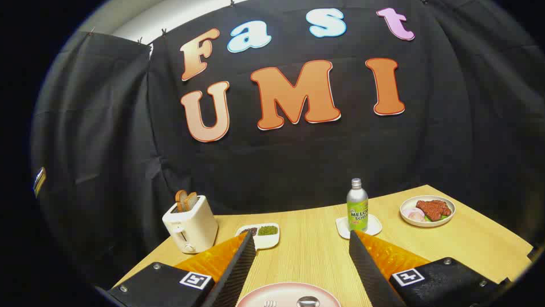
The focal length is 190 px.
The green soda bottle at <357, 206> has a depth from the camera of 45 cm.
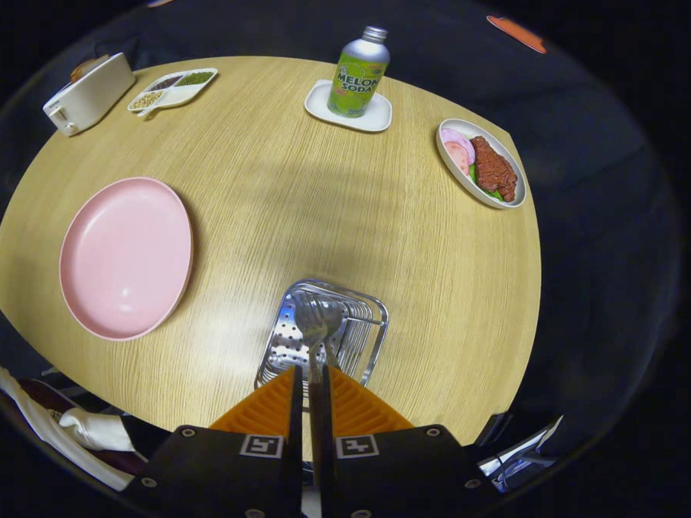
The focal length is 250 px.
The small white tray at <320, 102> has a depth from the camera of 33 cm.
